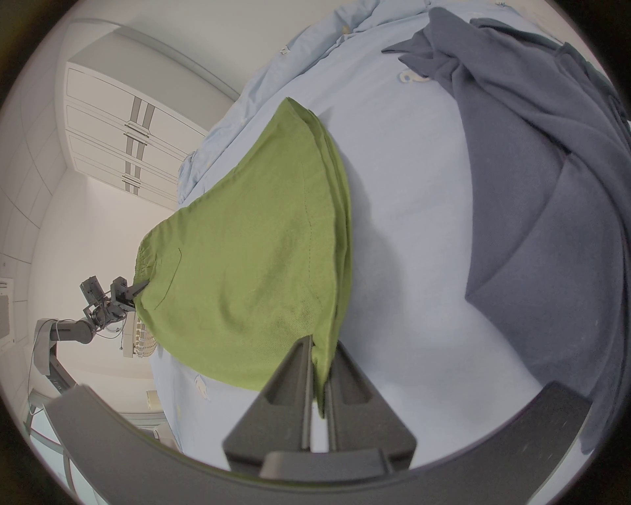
- In terms of distance to the camera, which is greater: the surface at (456,308) or the surface at (392,246)?
- The surface at (392,246).
- In terms of distance to the camera, which is greater: the surface at (231,183) or the surface at (402,390)?
- The surface at (231,183).
- In terms of distance to the camera, which is greater: the surface at (351,170) or the surface at (270,187)?
- The surface at (270,187).
- Range to the surface at (331,133)? Use centimetres. Round it. Say it as you would aloud.
- Fourteen centimetres.
- Length of the straight line joining the surface at (231,183) and the surface at (402,390)? Use centimetres. Round it. Say it as you would aloud.
- Twenty-seven centimetres.
- For the log: distance between the surface at (392,246) and the surface at (351,170)? Use centimetres. Round it. Say it as you would aloud.
- Seven centimetres.
- What is the direct line distance between the surface at (331,133) and the surface at (456,308)? Use centimetres. Round it. Say it as you would aloud.
- Seventeen centimetres.
